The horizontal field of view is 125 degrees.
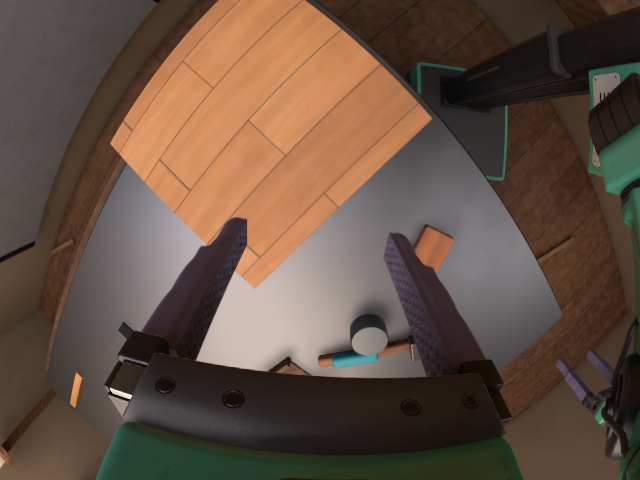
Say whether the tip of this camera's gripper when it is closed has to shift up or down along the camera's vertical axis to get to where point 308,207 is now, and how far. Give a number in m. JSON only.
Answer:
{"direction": "up", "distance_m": 0.061}

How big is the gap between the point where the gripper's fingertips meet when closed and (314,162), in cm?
38.5

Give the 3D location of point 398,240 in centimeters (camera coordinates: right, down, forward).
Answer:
(4.3, 0.0, 15.7)

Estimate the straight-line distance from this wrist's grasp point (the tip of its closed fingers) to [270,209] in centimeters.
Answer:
40.5

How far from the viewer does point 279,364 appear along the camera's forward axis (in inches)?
26.91

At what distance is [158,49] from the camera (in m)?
1.115

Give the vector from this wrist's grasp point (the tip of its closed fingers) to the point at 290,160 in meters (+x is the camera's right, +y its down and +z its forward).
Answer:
(-0.053, -0.146, 0.359)

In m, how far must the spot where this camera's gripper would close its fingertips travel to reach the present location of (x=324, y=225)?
0.412

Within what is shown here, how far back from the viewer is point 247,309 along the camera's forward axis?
25.58 inches

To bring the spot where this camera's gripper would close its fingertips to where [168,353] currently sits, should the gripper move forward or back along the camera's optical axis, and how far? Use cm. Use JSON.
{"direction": "back", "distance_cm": 9.6}

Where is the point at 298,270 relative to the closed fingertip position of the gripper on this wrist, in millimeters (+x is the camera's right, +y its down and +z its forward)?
(-44, 65, 444)

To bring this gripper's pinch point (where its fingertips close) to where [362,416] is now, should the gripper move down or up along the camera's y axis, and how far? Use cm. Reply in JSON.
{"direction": "down", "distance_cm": 3.6}

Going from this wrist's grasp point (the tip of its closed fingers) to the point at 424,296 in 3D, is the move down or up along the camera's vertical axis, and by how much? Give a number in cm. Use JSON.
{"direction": "down", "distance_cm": 2.3}

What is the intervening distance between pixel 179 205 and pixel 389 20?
120.9cm

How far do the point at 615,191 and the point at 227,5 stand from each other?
0.672 metres

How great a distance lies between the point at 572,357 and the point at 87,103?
11.442ft

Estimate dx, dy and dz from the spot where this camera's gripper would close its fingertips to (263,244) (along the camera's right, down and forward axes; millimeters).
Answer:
(-112, 10, 413)

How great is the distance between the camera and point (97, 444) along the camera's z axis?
138.2cm

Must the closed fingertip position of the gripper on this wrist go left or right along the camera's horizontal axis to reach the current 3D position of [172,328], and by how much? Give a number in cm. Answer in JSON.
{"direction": "left", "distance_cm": 4.3}

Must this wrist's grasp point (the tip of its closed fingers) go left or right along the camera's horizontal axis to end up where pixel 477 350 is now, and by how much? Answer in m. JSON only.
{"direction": "right", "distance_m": 0.053}
